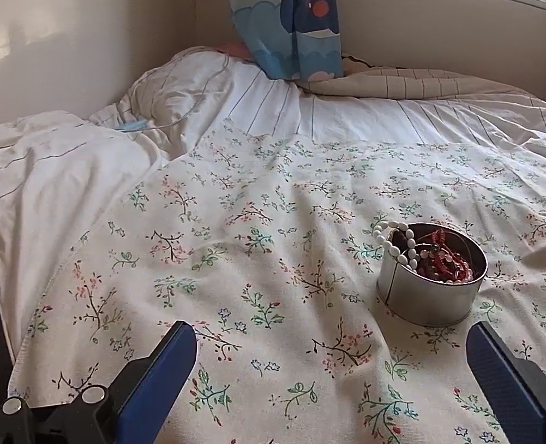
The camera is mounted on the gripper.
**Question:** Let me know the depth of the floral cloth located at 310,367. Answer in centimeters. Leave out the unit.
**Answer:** 23.8

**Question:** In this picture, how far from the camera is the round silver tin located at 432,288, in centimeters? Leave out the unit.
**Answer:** 24.3

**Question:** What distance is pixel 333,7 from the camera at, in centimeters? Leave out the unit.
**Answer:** 88.9

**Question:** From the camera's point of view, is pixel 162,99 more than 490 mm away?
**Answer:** yep

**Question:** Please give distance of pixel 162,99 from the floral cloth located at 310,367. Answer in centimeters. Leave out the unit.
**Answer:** 68.1

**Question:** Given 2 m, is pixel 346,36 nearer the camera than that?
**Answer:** yep

